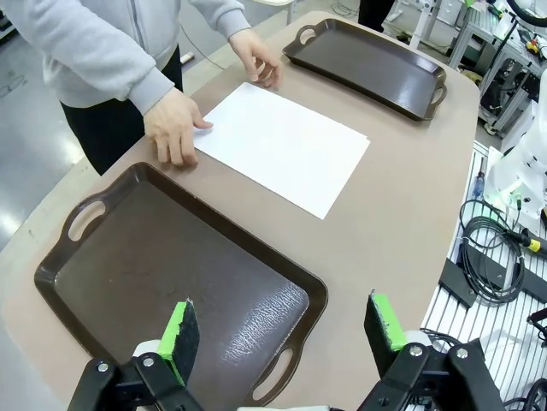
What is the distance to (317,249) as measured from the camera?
47.0 cm

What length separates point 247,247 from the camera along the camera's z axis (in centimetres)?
45.3

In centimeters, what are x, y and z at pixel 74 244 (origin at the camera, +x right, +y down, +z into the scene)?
(-32.4, 5.8, 43.7)

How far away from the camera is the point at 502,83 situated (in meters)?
1.819

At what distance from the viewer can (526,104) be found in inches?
62.65

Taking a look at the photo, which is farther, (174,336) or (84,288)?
(84,288)

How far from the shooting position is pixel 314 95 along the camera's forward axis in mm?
644

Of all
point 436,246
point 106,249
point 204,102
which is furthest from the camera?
point 204,102

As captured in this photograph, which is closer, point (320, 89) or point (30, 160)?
point (320, 89)

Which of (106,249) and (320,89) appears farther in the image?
(320,89)

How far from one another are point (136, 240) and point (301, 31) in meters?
0.652

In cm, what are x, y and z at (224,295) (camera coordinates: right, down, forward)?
(-6.6, 12.2, 42.2)

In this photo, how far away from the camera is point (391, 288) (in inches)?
17.43

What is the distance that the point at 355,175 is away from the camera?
543mm

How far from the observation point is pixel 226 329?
399 mm

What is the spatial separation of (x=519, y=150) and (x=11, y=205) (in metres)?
2.418

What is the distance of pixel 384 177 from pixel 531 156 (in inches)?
18.29

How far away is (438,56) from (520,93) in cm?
105.3

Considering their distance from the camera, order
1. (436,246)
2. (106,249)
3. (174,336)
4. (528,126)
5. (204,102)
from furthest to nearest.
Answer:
(528,126) → (204,102) → (436,246) → (106,249) → (174,336)

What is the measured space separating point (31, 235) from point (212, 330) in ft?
5.226

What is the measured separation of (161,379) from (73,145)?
2.077 m

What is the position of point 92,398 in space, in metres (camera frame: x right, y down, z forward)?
(-0.053, 0.056, 0.068)

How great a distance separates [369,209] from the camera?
0.510 m
